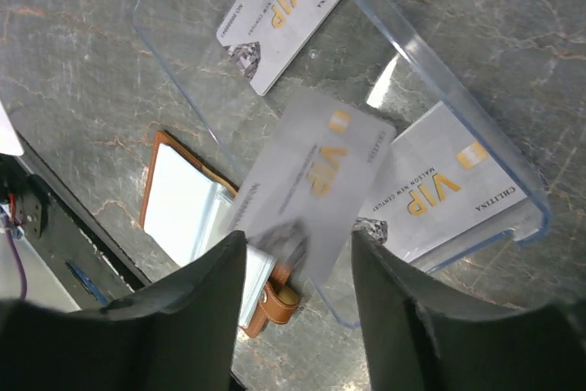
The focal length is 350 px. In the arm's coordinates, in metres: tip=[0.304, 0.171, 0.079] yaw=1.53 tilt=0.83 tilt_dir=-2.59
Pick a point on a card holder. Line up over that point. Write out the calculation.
Card holder: at (278, 301)
Going straight down, the gripper lands at: (362, 202)
Error right in the image ≈ -0.054 m
Error up in the image ≈ -0.074 m
Image right, in the arm's axes = (cos(yaw), sin(yaw)) = (cos(1.53), sin(1.53)) = (0.041, 0.999)
Image up, in the arm's axes = (-sin(yaw), cos(yaw)) = (-0.999, 0.041)
Move = error right × image right + error up × image up = -0.054 × (0.041, 0.999) + (-0.074) × (-0.999, 0.041) = (0.072, -0.057) m
New position = tip + move = (0.304, 0.171) + (0.072, -0.057) = (0.376, 0.114) m
Distance to move = √(0.072² + (-0.057)²) = 0.092 m
Lined up already (within 0.02 m)? 0.092 ≥ 0.02, so no
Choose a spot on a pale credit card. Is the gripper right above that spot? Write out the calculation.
Pale credit card: at (266, 28)
Going straight down, the gripper lands at: (362, 202)
Error right in the image ≈ -0.064 m
Error up in the image ≈ 0.102 m
Image right, in the arm's axes = (cos(yaw), sin(yaw)) = (cos(1.53), sin(1.53)) = (0.041, 0.999)
Image up, in the arm's axes = (-sin(yaw), cos(yaw)) = (-0.999, 0.041)
Move = error right × image right + error up × image up = -0.064 × (0.041, 0.999) + 0.102 × (-0.999, 0.041) = (-0.105, -0.060) m
New position = tip + move = (0.304, 0.171) + (-0.105, -0.060) = (0.199, 0.111) m
Distance to move = √((-0.105)² + (-0.060)²) = 0.121 m
Lined up (within 0.02 m)? 0.121 ≥ 0.02, so no
